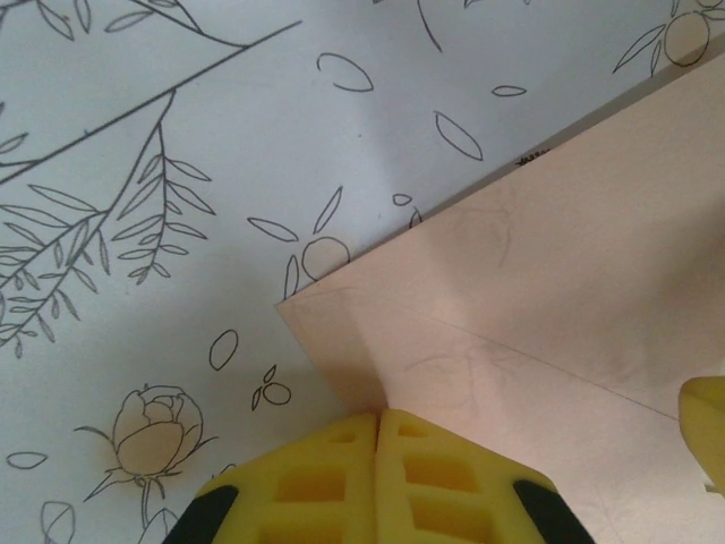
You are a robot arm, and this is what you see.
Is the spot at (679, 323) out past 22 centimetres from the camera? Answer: Nope
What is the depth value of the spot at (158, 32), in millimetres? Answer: About 71 millimetres
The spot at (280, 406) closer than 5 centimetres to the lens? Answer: Nope
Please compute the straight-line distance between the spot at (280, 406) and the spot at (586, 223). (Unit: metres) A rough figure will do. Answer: About 0.08 metres
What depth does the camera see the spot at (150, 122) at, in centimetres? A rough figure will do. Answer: About 7 centimetres
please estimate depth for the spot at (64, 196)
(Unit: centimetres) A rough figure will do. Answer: About 7 centimetres
